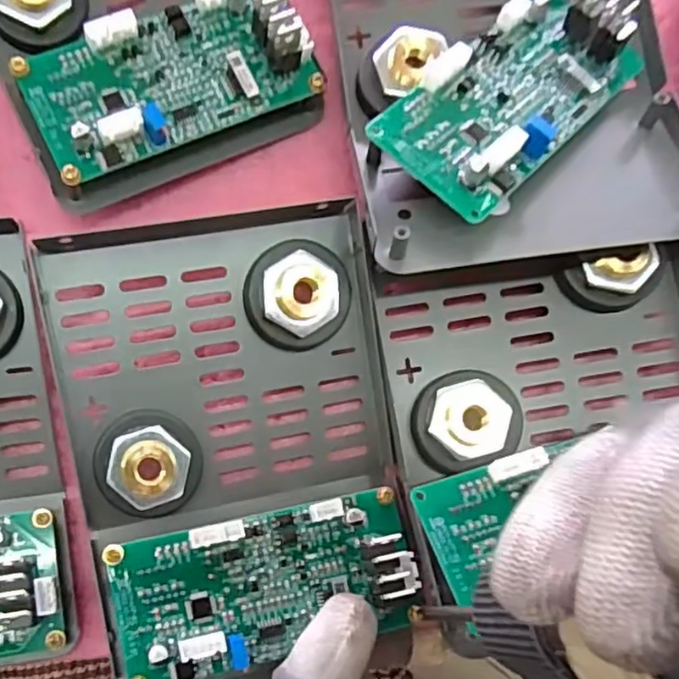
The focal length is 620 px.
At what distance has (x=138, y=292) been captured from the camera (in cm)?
21.8

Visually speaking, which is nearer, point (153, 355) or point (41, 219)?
point (153, 355)

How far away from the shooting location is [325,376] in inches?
9.47

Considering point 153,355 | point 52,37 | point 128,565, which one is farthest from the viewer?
point 52,37

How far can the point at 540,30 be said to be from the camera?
26.7 centimetres

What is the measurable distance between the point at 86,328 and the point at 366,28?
0.524 ft

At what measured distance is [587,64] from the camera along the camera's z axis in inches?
10.53

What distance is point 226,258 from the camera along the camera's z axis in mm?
230

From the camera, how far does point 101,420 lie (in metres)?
0.209

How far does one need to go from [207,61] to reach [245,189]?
0.153 feet

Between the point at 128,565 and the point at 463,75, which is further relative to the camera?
the point at 463,75

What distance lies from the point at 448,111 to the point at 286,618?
0.607ft

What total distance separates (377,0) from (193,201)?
10.4 centimetres

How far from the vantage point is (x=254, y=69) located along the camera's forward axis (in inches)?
10.08

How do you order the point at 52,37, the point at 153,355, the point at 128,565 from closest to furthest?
the point at 128,565 → the point at 153,355 → the point at 52,37

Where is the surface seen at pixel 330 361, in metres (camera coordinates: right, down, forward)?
(-0.006, 0.010, 0.241)

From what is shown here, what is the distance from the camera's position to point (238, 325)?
0.752 ft

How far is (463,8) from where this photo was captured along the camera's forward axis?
0.279 m

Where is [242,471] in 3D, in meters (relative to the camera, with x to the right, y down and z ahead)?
(-0.039, 0.051, 0.231)

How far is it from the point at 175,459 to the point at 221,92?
0.139 m

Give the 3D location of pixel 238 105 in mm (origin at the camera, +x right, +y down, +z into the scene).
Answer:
(-41, -85, 249)
